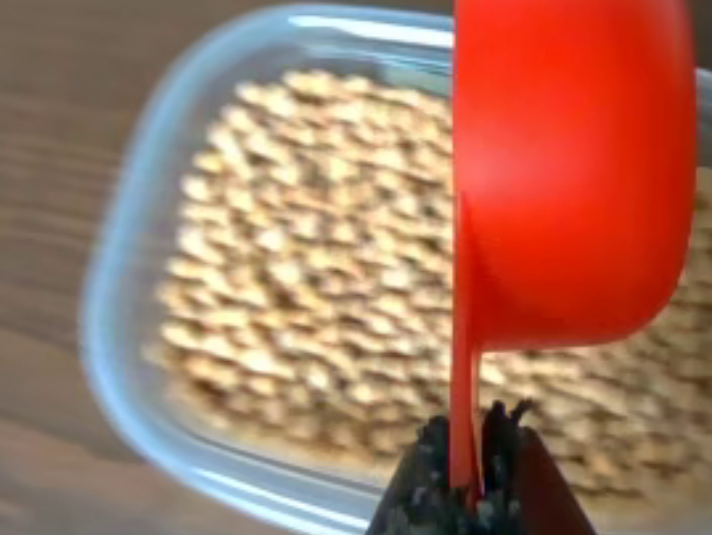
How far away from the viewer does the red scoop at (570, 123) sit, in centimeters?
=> Approximately 8.8 centimeters.
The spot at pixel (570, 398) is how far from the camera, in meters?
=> The depth is 0.208 meters.
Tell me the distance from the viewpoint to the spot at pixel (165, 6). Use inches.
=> I'd say 11.8 inches.
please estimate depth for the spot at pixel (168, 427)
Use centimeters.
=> 19.1 centimeters, roughly.
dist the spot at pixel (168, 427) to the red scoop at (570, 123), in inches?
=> Estimated: 5.1 inches.
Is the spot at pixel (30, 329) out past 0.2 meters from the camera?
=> yes
